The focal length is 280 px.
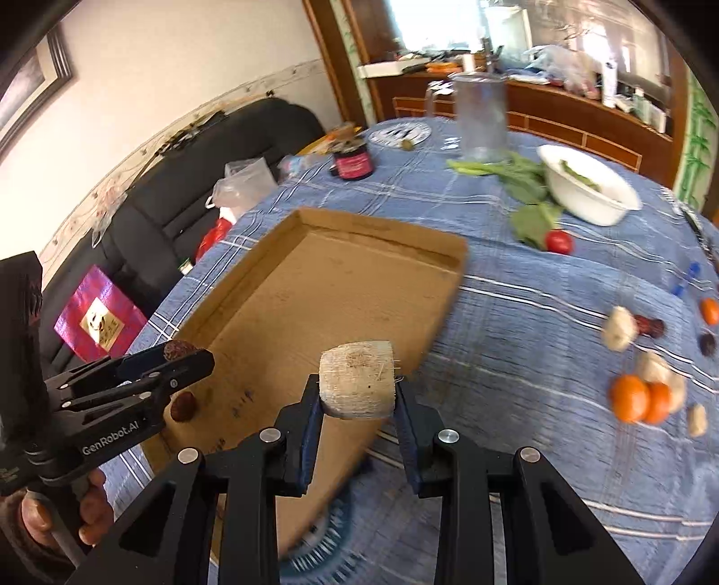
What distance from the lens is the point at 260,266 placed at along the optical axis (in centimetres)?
29.3

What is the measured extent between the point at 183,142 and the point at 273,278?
1075mm

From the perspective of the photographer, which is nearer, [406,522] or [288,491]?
[288,491]

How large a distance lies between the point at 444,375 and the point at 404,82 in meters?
1.132

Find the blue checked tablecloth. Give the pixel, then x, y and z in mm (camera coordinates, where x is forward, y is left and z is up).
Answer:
(516, 315), at (201, -134, -4)

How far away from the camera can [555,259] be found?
21.2 centimetres

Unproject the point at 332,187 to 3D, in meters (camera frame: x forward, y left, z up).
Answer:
(0.388, 0.034, 0.185)

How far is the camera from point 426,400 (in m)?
0.183

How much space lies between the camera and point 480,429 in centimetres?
15.9

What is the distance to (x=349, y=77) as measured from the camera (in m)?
1.055

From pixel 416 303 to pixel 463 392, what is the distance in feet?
0.284

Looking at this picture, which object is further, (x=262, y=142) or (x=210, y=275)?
(x=262, y=142)

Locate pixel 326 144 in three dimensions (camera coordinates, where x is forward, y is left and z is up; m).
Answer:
(1.062, 0.124, 0.735)

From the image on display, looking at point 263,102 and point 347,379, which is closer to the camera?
point 347,379

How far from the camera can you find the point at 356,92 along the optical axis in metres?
1.135

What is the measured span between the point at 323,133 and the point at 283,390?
54.05 inches

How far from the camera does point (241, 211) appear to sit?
717mm

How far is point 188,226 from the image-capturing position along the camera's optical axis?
90.0 centimetres
